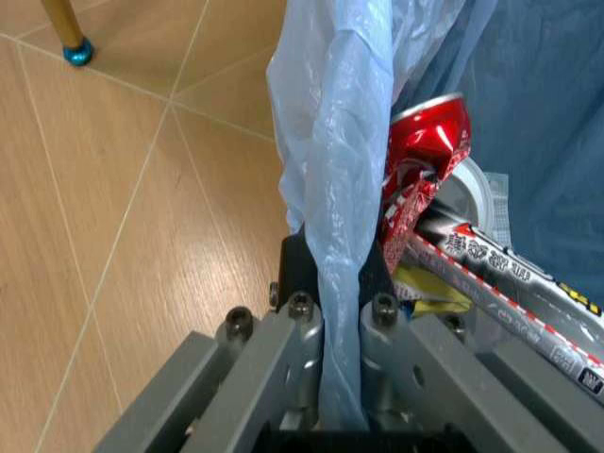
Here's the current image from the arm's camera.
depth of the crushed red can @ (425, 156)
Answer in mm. Somewhere near 138 mm.
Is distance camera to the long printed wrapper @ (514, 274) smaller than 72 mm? No.
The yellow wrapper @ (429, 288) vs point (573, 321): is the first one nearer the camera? No.
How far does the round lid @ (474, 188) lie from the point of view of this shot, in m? I'd say 0.199 m.
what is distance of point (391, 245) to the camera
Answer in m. I'd say 0.156 m.
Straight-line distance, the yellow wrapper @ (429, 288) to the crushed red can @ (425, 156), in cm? I'd say 7.0 cm.
